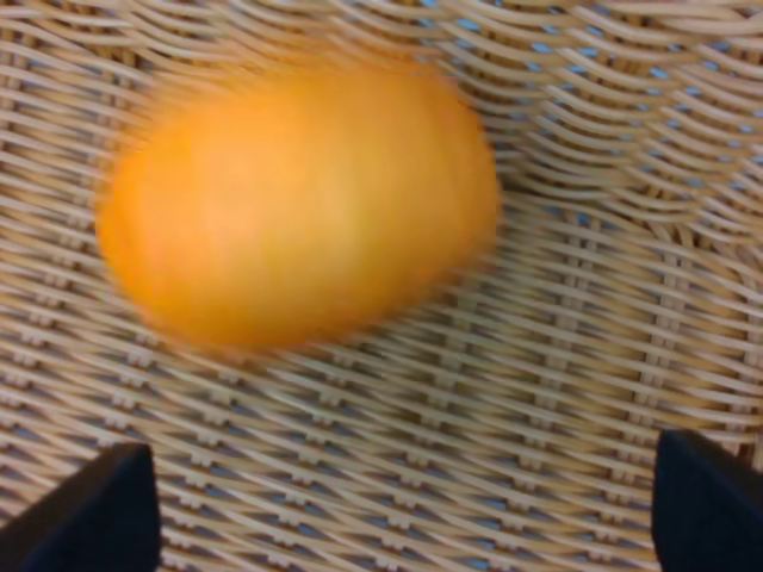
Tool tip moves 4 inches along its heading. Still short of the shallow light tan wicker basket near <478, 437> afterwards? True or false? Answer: false
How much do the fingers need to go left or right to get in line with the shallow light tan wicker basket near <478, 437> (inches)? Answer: right: 0.8
